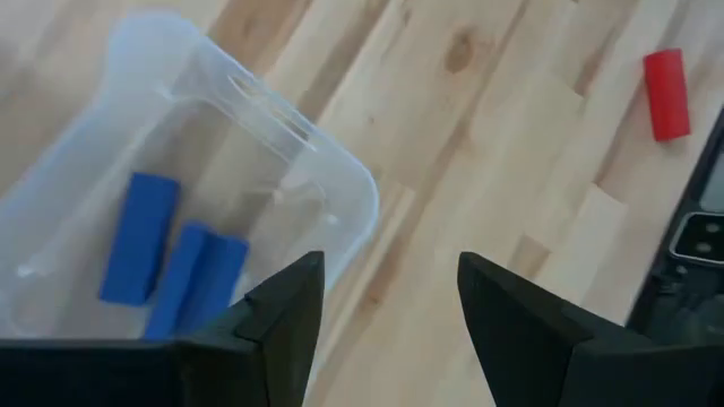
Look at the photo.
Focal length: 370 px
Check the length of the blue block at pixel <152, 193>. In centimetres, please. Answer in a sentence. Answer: The real-world length of the blue block at pixel <152, 193> comes to approximately 7.4 centimetres.
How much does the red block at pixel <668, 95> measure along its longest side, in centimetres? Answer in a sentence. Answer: Judging from the image, the red block at pixel <668, 95> is about 7.7 centimetres long.
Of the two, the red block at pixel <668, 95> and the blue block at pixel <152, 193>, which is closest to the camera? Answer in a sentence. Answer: Of the red block at pixel <668, 95> and the blue block at pixel <152, 193>, the one in front from the camera's view is the blue block.
